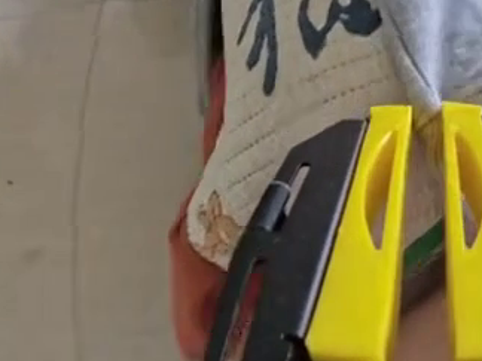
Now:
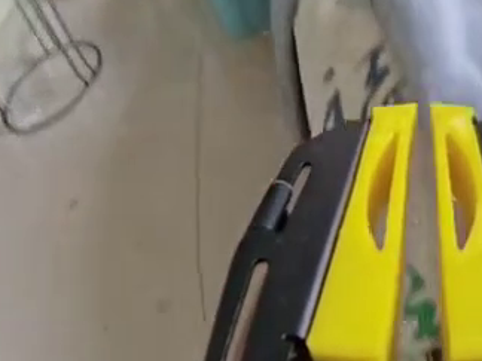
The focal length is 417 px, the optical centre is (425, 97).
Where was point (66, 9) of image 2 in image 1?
out of view
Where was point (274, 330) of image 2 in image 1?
on the gripper
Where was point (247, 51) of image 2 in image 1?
out of view
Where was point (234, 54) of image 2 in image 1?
out of view
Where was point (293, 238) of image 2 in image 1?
on the gripper
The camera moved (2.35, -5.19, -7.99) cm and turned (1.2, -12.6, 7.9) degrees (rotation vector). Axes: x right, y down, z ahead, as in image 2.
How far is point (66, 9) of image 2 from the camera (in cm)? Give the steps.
Same point in image 1: out of view, so can't triangulate
Estimated depth ≈ 128.9 cm
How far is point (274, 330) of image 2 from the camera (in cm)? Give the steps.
Same point in image 1: it moves with the camera, so can't triangulate
Estimated depth ≈ 6.2 cm
